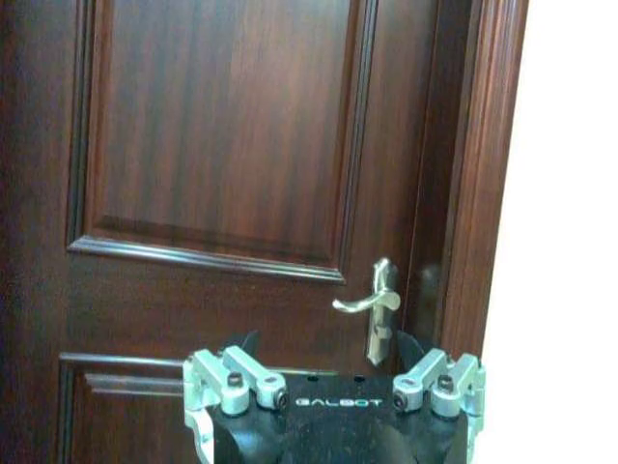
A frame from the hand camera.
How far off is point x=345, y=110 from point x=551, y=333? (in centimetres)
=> Straight line: 45.0 cm.
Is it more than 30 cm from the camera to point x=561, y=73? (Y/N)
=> Y
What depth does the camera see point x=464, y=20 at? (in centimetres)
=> Around 48.5 cm.
